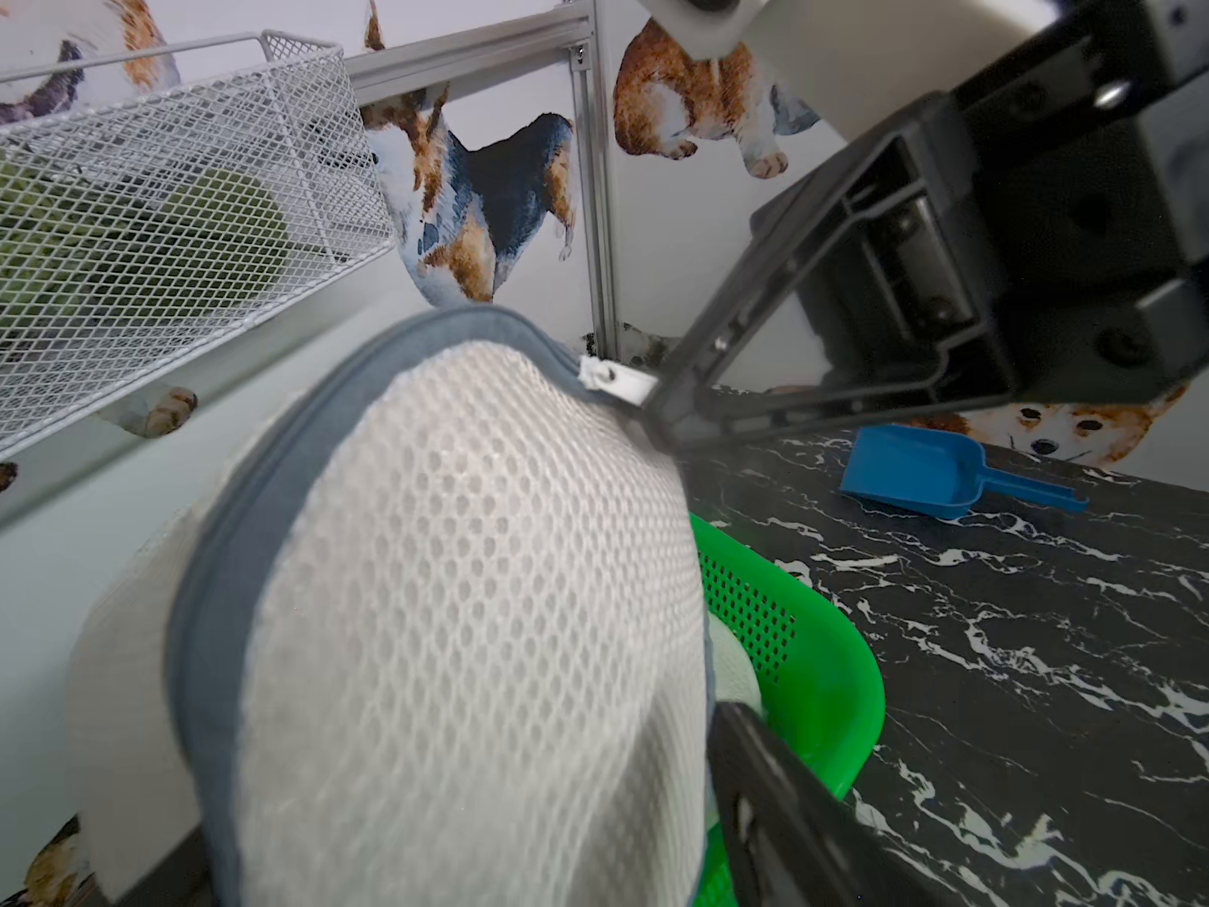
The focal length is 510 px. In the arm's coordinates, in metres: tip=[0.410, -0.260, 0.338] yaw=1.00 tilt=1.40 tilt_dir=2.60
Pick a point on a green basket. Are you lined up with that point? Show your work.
Green basket: pixel (823, 694)
Where the gripper would land if lowered vertically: (533, 730)
Error right in the image ≈ 0.154 m
Error up in the image ≈ 0.134 m
Image right, in the arm's axes = (cos(yaw), sin(yaw)) = (cos(1.00), sin(1.00)) = (0.540, 0.841)
Image up, in the arm's axes = (-sin(yaw), cos(yaw)) = (-0.841, 0.540)
Move = error right * image right + error up * image up = 0.154 * (0.540, 0.841) + 0.134 * (-0.841, 0.540) = (-0.030, 0.202) m
Goal = tip + move = (0.410, -0.260) + (-0.030, 0.202) = (0.380, -0.058) m
Distance to move = sqrt((-0.030)^2 + 0.202^2) = 0.204 m
Lined up (within 0.02 m)? 0.204 >= 0.02, so no
